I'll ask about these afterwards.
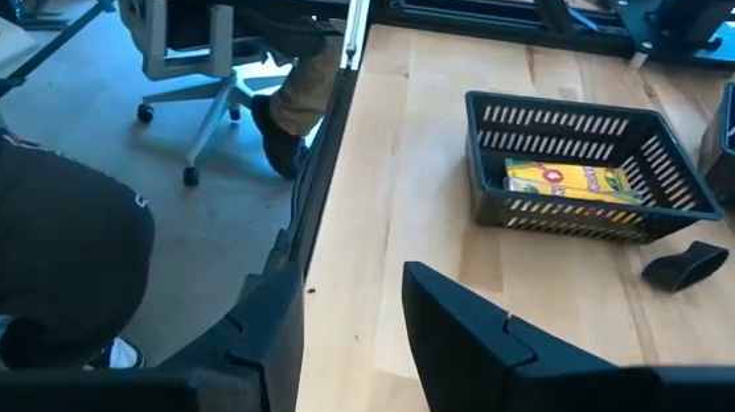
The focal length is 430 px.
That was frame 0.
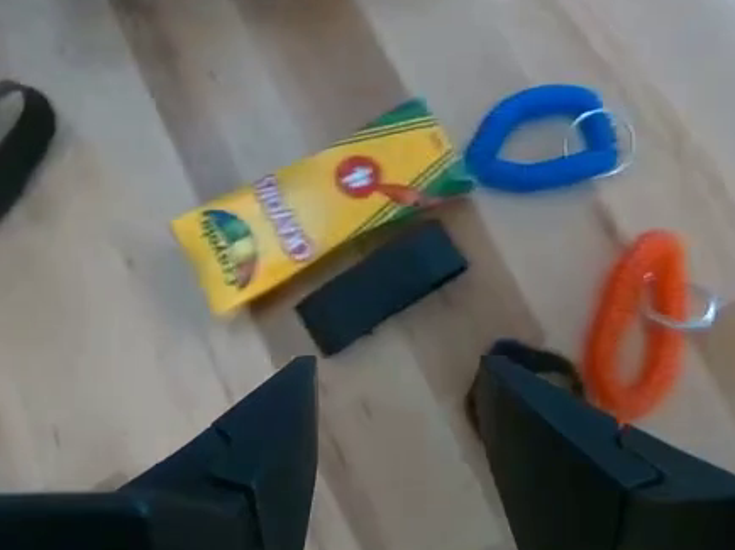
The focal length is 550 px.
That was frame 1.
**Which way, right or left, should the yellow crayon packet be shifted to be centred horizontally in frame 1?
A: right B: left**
A

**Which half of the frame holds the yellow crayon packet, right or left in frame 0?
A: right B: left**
A

